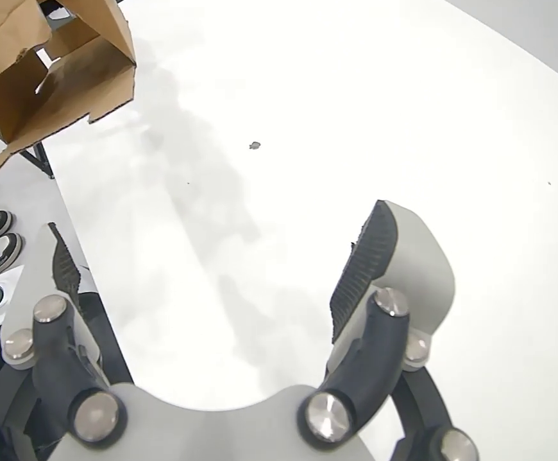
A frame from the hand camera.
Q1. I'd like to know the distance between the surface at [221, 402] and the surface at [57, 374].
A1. Looks like 25.6 cm.

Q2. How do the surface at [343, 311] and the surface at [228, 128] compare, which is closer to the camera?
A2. The surface at [343, 311] is nearer the lens.

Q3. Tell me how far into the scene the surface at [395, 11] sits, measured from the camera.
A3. Around 43.6 cm.

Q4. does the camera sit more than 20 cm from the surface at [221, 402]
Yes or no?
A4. yes

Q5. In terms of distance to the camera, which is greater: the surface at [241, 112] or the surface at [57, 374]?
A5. The surface at [241, 112] is the more distant one.

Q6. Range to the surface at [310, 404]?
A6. Roughly 6.5 cm from the viewpoint.

